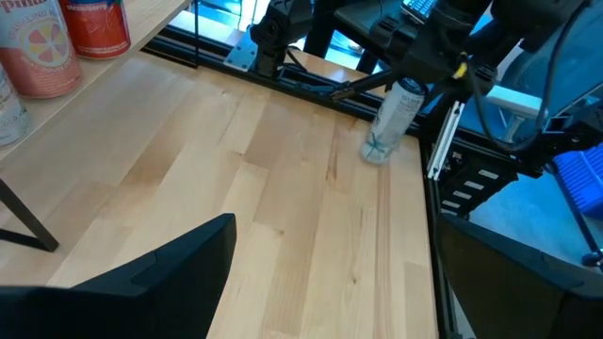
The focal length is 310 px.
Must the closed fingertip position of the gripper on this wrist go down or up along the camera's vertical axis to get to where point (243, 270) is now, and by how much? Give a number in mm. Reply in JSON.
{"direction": "down", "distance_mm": 106}

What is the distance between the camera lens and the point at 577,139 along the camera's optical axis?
1.883 feet

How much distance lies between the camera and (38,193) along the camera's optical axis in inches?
14.89

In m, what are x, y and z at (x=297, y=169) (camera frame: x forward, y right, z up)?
(0.513, -0.012, 0.005)

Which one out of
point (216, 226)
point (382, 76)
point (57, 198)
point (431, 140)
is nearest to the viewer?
point (216, 226)

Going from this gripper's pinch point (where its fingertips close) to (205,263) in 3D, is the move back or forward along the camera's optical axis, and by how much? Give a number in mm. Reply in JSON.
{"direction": "back", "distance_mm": 27}

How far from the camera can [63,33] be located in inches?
10.48

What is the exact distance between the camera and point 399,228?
1.632 ft

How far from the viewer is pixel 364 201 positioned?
0.512 metres

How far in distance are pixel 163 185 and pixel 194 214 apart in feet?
0.207

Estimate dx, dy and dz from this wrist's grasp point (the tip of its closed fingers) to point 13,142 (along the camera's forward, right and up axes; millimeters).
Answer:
(143, -253, 44)

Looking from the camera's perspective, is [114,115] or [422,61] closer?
[422,61]

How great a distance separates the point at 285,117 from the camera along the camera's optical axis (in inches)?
22.95

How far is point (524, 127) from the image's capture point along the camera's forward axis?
1.146 metres

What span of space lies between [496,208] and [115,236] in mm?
2023

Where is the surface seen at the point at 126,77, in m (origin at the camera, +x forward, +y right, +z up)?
(0.537, -0.315, 0.169)

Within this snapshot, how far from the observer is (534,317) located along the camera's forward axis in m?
0.064

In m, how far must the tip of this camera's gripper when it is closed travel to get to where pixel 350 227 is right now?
0.374

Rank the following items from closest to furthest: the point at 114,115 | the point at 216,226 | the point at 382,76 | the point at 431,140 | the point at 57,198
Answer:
the point at 216,226 < the point at 57,198 < the point at 114,115 < the point at 382,76 < the point at 431,140

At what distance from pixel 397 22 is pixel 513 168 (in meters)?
0.438

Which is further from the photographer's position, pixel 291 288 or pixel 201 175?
pixel 201 175

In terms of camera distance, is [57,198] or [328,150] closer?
[57,198]

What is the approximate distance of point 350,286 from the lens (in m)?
0.414

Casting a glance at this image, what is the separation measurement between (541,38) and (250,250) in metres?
0.435

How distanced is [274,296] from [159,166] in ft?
0.821

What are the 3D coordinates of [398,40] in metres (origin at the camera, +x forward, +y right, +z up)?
(0.428, 0.132, 0.186)
